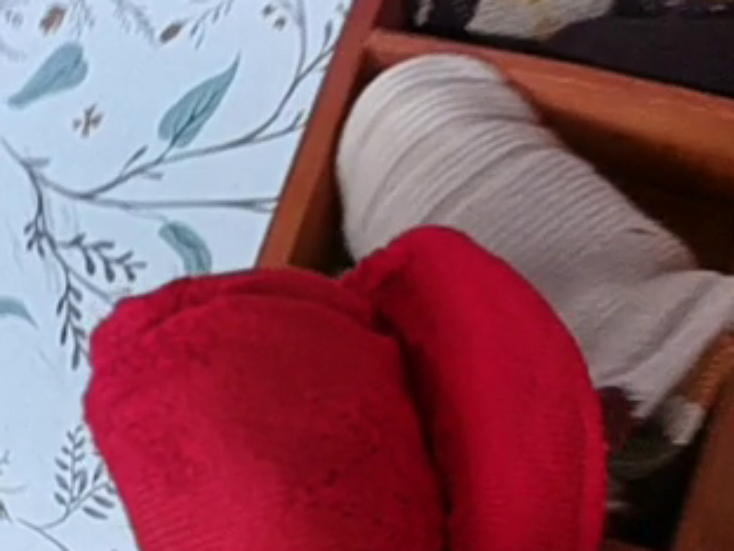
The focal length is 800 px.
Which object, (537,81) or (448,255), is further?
(537,81)

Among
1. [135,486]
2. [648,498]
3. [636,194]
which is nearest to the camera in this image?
[135,486]

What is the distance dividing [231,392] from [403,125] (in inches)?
3.34

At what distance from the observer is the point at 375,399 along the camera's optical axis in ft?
0.235

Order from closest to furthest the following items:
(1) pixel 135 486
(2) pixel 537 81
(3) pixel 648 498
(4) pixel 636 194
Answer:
(1) pixel 135 486
(3) pixel 648 498
(2) pixel 537 81
(4) pixel 636 194

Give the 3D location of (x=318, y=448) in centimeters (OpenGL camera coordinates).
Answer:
(-0.4, -1.5, -6.7)

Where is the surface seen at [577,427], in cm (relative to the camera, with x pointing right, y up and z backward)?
(2.1, -1.5, -7.8)

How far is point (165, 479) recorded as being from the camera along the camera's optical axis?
67mm

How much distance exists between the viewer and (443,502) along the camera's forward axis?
0.246 ft

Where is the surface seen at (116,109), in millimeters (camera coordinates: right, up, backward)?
(-77, 51, -235)

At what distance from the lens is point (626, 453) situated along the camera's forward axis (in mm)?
122

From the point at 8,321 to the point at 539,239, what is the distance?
166 millimetres

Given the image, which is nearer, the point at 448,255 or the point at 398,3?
the point at 448,255

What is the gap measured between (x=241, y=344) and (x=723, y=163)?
12.3cm

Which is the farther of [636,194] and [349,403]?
[636,194]

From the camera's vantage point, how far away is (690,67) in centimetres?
14.4

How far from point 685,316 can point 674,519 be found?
35 mm

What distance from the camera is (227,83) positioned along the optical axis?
22.6 cm

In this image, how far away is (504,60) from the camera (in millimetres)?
152

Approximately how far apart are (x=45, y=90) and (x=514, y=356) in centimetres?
21.7

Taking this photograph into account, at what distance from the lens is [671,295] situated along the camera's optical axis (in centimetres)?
13.0

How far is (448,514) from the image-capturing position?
7.5 centimetres

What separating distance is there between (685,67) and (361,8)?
68mm
